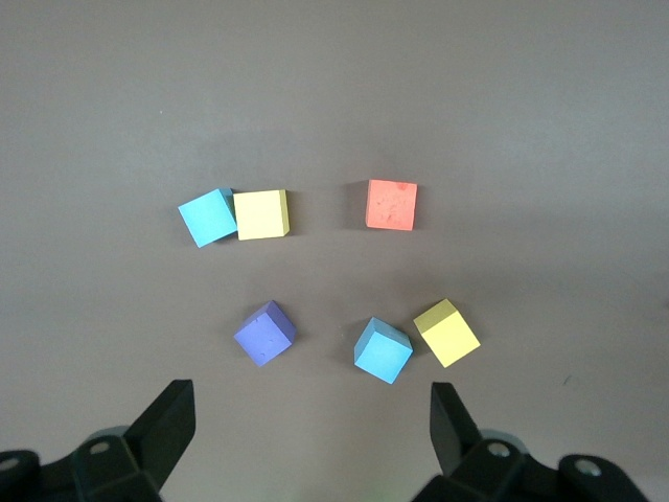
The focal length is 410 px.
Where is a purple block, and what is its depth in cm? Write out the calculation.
Position in the image: (263, 333)
Edges: (245, 351), (287, 317)
Apparent size = √((287 - 245)² + (351 - 317)²) = 54 px
Real size ≈ 7.6 cm
Depth = focal length × real size / apparent size = 410 × 7.6 / 54 = 57.7 cm
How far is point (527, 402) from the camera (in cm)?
64.7
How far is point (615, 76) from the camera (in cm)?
56.1
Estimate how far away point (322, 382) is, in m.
0.642
